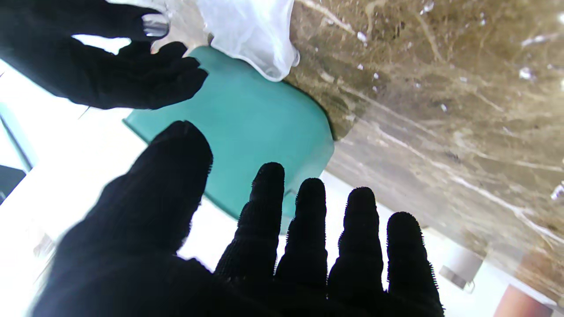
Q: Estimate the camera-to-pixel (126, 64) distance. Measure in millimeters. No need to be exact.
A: 206
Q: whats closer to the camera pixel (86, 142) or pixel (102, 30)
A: pixel (102, 30)
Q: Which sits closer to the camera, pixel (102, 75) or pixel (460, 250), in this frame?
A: pixel (102, 75)
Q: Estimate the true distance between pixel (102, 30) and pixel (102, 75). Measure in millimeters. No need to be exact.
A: 42
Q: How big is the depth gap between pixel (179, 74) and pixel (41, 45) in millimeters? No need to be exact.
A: 67
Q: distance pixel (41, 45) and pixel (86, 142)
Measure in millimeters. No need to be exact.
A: 901
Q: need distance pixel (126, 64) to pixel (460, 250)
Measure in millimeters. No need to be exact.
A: 615
